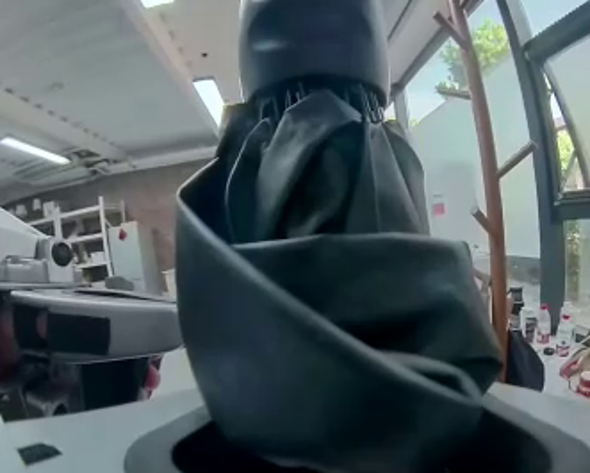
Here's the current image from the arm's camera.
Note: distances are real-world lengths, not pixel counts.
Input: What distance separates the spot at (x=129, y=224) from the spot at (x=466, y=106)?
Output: 4.42 metres
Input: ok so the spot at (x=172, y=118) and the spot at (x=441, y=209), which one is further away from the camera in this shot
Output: the spot at (x=172, y=118)
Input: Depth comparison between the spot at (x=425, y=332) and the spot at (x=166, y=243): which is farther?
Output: the spot at (x=166, y=243)
